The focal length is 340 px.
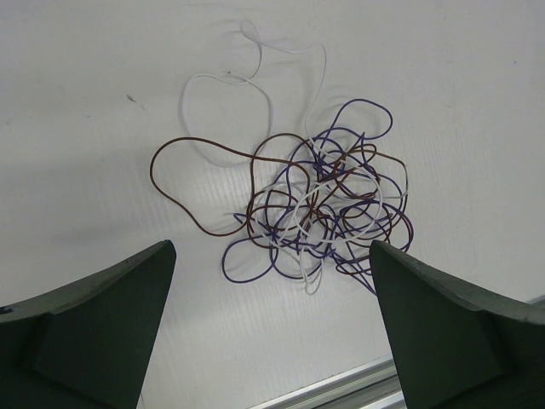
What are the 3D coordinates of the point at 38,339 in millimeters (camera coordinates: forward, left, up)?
(65, 46, -26)

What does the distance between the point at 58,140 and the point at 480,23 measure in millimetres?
402

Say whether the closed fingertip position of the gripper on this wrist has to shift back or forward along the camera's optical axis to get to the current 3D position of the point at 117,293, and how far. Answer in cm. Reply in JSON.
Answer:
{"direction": "back", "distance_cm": 5.3}

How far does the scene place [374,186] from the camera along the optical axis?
1.020 ft

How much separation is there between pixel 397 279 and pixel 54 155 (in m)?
0.245

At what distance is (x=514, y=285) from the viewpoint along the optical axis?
1.195 ft

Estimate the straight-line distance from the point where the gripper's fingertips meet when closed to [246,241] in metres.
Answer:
0.133

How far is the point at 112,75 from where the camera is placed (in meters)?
0.247

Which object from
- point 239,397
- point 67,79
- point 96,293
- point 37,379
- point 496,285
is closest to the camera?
point 37,379

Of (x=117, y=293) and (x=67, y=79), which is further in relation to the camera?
(x=67, y=79)

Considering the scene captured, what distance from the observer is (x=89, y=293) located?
8.6 cm

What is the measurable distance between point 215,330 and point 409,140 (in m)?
0.248

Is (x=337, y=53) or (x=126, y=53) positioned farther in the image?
(x=337, y=53)

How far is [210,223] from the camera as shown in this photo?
0.272 meters

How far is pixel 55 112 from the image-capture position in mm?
238

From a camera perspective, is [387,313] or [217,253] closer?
[387,313]

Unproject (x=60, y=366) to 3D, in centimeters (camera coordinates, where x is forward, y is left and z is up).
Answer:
(7.1, 4.6, -3.4)

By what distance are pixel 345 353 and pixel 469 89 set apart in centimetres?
28.9

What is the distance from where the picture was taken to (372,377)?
0.322m

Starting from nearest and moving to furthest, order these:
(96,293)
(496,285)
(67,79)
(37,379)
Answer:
1. (37,379)
2. (96,293)
3. (67,79)
4. (496,285)

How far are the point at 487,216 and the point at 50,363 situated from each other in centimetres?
39.0

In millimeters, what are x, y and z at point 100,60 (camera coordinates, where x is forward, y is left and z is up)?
(244, 129, 111)

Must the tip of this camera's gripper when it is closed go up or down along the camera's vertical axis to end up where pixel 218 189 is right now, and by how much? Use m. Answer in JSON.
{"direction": "up", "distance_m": 0.034}

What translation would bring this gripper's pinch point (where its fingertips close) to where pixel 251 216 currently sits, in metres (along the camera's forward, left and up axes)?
(0.131, 0.018, 0.012)

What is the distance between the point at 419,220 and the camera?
0.326 metres

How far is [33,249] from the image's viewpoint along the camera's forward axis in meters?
0.239
